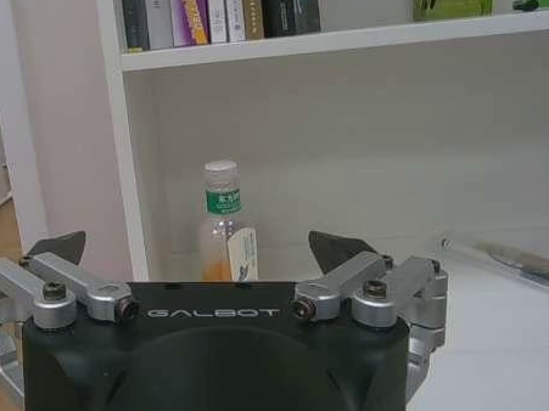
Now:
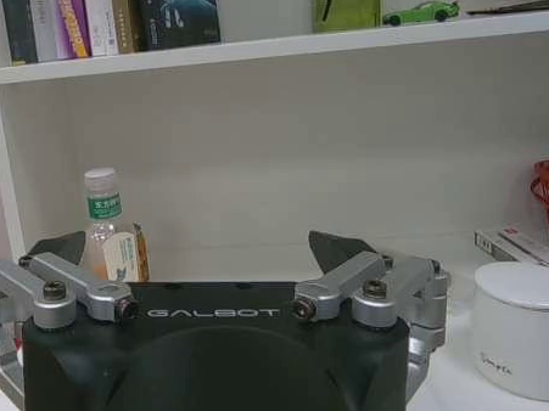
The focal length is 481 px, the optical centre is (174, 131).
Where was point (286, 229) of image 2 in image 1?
[379, 224]
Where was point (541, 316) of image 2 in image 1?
out of view
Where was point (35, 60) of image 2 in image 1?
[149, 47]
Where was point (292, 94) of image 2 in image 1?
[390, 85]
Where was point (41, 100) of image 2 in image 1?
[142, 91]
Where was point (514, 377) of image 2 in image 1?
out of view
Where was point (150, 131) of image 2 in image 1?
[240, 124]
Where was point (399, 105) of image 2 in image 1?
[500, 95]
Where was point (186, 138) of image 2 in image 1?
[278, 130]
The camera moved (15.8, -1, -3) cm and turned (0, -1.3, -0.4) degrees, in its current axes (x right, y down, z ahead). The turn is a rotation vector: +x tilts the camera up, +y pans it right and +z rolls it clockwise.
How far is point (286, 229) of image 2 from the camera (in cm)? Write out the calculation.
Same point in image 1: (379, 224)
Lens distortion: small
With the camera's turn undone = (379, 224) rotated by (0, 1.3, 0.4) degrees = (391, 226)
Shift in x = 391 - 286 = 105 px
Pixels from centre = 391 - 174 = 217 px
Depth = (focal length · move right - pixels from centre · move ahead) / shift = (481 · 15.8 - 217 · (-3)) / 105 = (7599.8 - (-651)) / 105 = 8250.8 / 105 = 78.6 cm
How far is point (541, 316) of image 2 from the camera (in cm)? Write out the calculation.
Same point in image 1: out of view, so can't triangulate
Depth ≈ 41.3 cm
